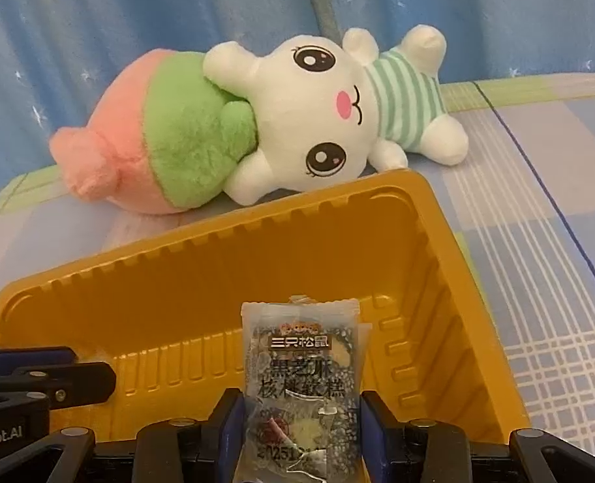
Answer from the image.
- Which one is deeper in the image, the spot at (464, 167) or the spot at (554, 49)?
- The spot at (554, 49)
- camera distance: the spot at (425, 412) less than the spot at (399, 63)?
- Yes
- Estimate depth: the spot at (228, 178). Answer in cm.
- Around 37.3 cm
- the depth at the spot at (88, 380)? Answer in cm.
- Around 18.5 cm
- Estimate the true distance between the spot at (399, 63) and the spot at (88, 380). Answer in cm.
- Around 31.4 cm
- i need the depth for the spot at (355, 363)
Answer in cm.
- Around 14.0 cm
